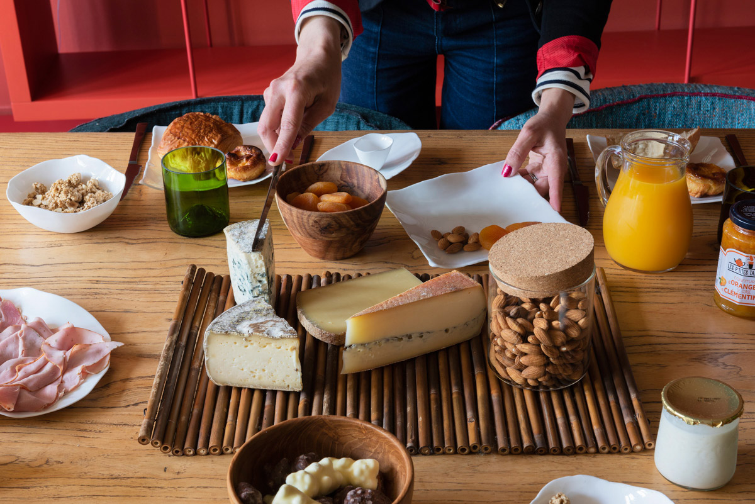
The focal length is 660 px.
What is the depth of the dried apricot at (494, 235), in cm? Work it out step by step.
Edges: (483, 247), (504, 228)
Real span: about 5.1 cm
Apparent span = sqrt((504 - 483)^2 + (247 - 228)^2) = 28 px
Distance from the camera = focal length * real span / apparent span = 660 * 5.1 / 28 = 120.2 cm
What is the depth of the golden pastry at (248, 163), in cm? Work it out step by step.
Edges: (226, 163), (265, 163)
Real span: about 8.4 cm
Apparent span = 265 - 226 = 39 px
Distance from the camera = focal length * real span / apparent span = 660 * 8.4 / 39 = 142.2 cm
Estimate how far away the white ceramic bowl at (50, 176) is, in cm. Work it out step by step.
Edges: (7, 199), (125, 178)
Real span: about 23.7 cm
Apparent span = sqrt((125 - 7)^2 + (199 - 178)^2) = 120 px
Distance from the camera = focal length * real span / apparent span = 660 * 23.7 / 120 = 130.3 cm
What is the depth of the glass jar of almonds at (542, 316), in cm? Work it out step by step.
Edges: (542, 223), (543, 389)
Real span: about 21.1 cm
Apparent span = sqrt((543 - 542)^2 + (389 - 223)^2) = 166 px
Distance from the camera = focal length * real span / apparent span = 660 * 21.1 / 166 = 83.9 cm
